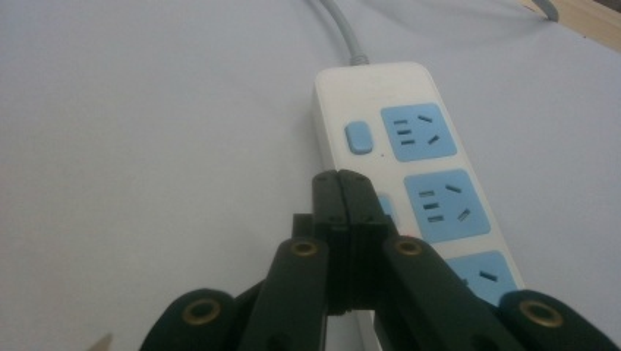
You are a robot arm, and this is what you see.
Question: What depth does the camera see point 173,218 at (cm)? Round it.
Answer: Looks like 17 cm.

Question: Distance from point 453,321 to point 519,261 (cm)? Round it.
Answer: ~15 cm

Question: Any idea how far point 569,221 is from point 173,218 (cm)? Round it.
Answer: It's about 23 cm.

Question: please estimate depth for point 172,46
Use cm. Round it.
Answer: 22 cm.

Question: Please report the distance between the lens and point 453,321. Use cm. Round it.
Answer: Depth: 5 cm.

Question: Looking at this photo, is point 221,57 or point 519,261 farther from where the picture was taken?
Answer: Point 221,57.

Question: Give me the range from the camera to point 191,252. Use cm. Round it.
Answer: Its depth is about 16 cm.

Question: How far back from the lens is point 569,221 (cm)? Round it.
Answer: Roughly 19 cm.

